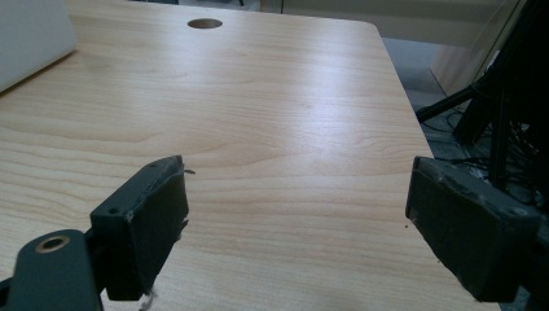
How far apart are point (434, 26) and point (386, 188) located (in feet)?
2.97

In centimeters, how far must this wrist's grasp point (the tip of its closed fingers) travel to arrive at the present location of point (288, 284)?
5.4

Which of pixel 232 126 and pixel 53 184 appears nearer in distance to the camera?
pixel 53 184

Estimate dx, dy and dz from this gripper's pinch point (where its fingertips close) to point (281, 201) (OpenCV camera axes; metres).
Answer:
(-0.004, 0.020, 0.050)

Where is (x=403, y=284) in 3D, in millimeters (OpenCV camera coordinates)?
(60, 60, 129)

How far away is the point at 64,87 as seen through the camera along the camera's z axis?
24.7cm

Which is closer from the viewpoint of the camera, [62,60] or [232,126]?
[232,126]

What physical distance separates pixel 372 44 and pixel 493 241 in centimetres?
35.7

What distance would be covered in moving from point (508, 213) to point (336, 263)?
0.09 m

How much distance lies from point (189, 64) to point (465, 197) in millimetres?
284

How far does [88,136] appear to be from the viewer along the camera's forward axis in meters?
0.20

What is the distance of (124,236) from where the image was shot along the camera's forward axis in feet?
0.20

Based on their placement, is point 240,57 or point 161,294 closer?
point 161,294

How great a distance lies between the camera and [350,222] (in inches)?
6.05

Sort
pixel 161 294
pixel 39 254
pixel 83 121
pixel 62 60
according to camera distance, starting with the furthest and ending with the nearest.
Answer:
pixel 62 60
pixel 83 121
pixel 161 294
pixel 39 254

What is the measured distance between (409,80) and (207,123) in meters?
1.69

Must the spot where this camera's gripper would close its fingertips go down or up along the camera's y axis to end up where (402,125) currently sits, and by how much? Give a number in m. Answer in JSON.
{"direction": "up", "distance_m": 0.031}

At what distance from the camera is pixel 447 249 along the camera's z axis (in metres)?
0.08

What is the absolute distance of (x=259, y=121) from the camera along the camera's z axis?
0.730ft

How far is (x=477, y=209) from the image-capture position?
0.225 feet

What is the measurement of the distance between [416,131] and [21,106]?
31.4 cm

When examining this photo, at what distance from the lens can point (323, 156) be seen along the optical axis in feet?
0.64

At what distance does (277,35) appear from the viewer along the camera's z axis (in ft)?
1.24

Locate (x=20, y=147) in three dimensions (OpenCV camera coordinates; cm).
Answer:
(-16.9, -0.5, 18.6)

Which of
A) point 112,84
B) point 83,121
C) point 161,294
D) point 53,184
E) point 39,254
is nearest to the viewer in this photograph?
point 39,254

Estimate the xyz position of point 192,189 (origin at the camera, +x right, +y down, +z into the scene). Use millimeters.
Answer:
(-48, 20, 165)

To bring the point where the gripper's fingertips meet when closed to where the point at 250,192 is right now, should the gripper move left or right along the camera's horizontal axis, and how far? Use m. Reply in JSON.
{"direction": "left", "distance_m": 0.023}
